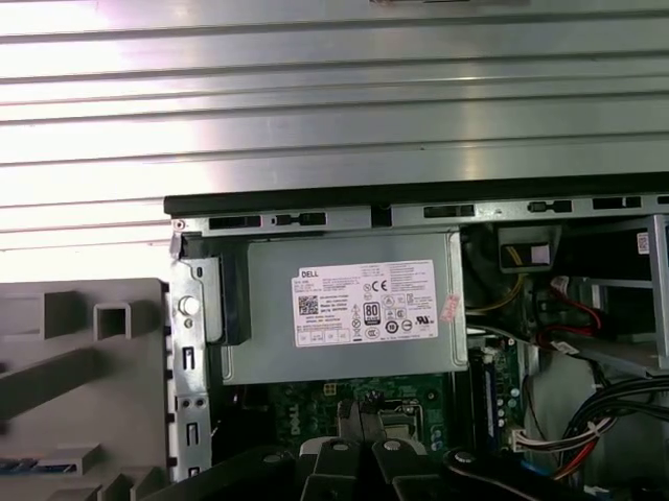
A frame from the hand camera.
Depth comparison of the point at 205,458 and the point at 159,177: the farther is the point at 159,177.
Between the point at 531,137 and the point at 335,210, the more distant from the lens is the point at 531,137.
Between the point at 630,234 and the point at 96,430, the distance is 0.44 m.
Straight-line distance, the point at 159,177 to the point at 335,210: 0.24 m.
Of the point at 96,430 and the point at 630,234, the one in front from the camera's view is the point at 630,234.
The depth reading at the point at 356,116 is 0.39 m.
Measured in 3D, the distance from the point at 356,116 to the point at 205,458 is 0.31 m.
